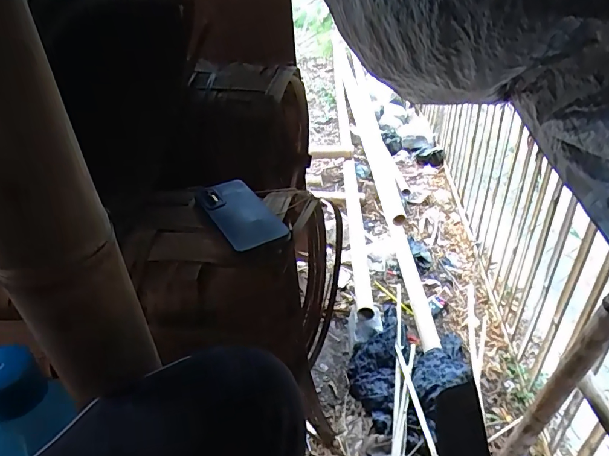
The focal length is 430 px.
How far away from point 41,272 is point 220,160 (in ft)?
2.36

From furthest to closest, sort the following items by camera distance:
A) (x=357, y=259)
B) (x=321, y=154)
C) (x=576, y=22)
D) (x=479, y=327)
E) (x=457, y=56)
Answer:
1. (x=321, y=154)
2. (x=357, y=259)
3. (x=479, y=327)
4. (x=457, y=56)
5. (x=576, y=22)

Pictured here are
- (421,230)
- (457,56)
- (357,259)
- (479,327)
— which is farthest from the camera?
(421,230)

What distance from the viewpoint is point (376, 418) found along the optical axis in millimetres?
1240

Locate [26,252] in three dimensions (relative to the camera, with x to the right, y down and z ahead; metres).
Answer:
(-0.183, 0.016, 0.282)

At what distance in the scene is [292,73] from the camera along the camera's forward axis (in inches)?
33.26

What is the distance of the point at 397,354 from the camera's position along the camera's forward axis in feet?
4.52

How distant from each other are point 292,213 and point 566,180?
2.753 ft

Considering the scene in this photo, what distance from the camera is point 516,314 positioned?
1529 mm

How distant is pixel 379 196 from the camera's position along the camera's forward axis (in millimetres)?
2156

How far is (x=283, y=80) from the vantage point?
800mm

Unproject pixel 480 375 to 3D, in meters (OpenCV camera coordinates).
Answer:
(0.563, 0.472, 1.370)

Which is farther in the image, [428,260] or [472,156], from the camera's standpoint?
[472,156]

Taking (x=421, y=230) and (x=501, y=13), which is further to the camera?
(x=421, y=230)

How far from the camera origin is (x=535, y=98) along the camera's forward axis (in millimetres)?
1008

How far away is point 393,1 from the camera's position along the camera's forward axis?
89.6cm

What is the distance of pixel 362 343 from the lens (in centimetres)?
139.1

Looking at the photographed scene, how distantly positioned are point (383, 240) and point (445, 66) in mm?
1042

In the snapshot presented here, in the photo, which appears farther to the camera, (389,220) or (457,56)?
(389,220)

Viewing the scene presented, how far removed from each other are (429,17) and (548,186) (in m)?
0.68

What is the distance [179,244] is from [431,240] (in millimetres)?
1577

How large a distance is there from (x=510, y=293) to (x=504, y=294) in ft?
0.10

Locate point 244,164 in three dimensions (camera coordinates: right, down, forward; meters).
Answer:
(-0.143, -0.152, 1.023)
